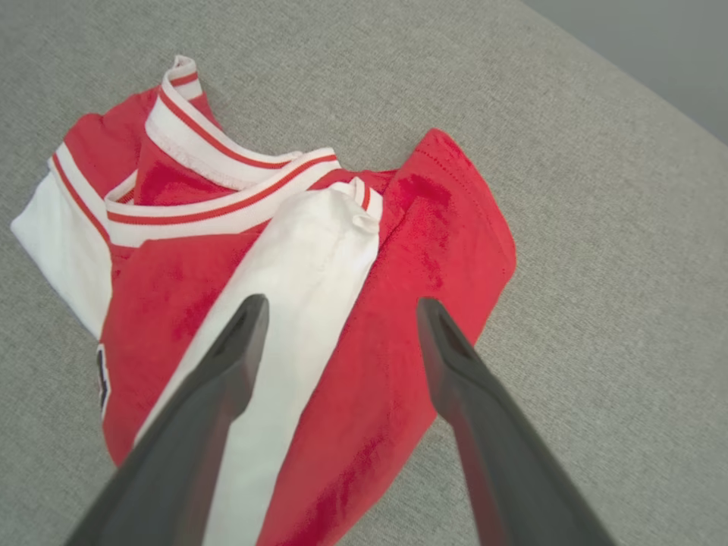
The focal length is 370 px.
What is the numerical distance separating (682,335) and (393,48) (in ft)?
0.797

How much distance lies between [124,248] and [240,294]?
67 mm

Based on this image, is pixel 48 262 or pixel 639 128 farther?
pixel 639 128

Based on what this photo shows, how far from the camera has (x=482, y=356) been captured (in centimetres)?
20.6

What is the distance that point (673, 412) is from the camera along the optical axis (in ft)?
0.733

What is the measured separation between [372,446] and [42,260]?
0.601 ft

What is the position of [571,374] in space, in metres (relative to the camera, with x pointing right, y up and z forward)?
(0.112, -0.056, 0.214)

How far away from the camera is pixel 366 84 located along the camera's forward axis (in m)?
0.219

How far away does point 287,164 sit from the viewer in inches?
7.47

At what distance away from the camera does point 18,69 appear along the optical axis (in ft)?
0.604

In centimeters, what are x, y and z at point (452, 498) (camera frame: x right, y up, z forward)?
(4.4, -11.5, 19.3)

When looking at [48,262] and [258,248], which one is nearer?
[258,248]

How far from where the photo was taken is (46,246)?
170 mm

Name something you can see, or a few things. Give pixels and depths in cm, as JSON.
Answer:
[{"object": "thicker striped collar", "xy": [221, 162], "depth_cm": 17.2}]

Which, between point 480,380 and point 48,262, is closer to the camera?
point 480,380

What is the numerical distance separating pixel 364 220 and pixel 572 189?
0.502 feet

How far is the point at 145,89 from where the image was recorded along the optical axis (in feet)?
0.635

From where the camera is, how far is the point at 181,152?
15.6cm
